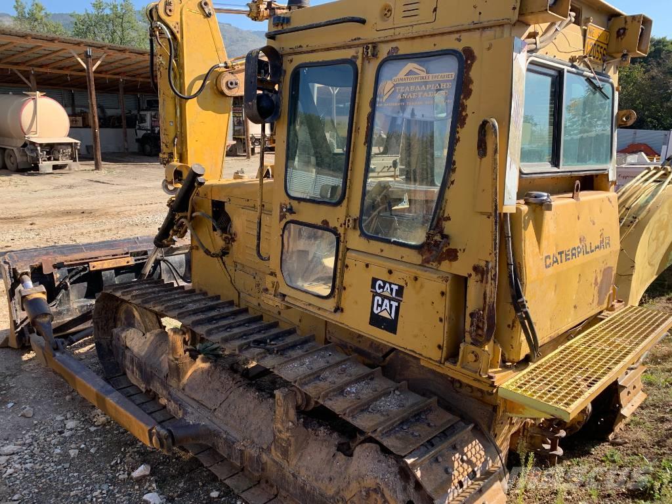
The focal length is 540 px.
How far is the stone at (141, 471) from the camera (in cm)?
393.6
